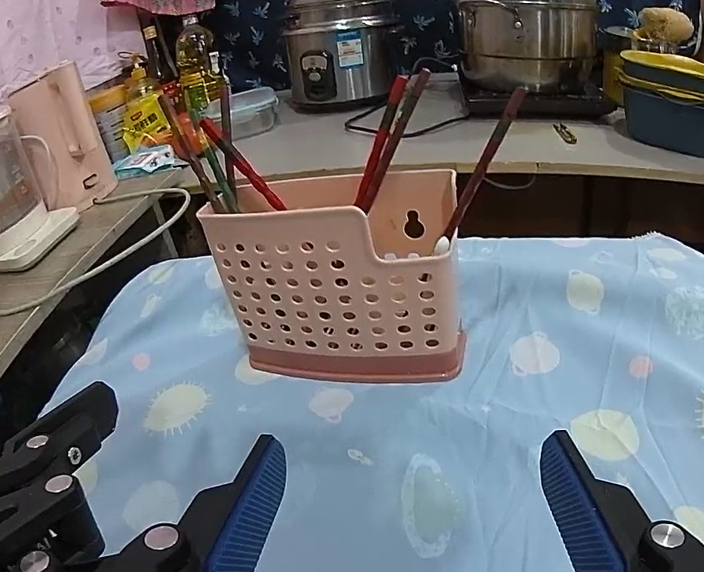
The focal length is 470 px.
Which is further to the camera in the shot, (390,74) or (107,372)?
(390,74)

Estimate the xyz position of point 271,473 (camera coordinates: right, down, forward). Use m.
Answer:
(-0.019, 0.042, 0.101)

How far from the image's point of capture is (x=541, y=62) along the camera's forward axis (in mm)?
717

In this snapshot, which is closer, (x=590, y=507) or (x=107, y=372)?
(x=590, y=507)

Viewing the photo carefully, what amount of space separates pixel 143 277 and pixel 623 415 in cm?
54.7

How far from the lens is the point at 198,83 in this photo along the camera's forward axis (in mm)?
987

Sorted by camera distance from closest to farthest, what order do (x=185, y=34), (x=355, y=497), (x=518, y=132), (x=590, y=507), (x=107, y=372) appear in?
(x=590, y=507), (x=355, y=497), (x=107, y=372), (x=518, y=132), (x=185, y=34)

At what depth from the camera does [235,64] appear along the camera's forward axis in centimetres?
123.7

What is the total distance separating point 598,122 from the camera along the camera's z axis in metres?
0.747

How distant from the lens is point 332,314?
344mm

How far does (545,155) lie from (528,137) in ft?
0.274

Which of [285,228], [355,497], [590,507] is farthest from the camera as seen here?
[285,228]

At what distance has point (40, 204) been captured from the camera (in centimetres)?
61.2

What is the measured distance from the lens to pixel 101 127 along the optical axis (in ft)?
2.883

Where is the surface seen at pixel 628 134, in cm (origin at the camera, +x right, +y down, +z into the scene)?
(47.6, -28.1, 69.8)

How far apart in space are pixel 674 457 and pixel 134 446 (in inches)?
16.35

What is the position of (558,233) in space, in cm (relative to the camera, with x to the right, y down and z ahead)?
(37.3, -10.1, 79.8)

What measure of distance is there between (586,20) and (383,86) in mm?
437

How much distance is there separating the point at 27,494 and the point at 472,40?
885 millimetres

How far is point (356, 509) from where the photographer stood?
27.8 cm

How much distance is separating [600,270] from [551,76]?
0.524 metres

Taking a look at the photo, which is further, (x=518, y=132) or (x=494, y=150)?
(x=518, y=132)

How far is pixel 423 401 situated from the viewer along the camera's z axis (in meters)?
0.333
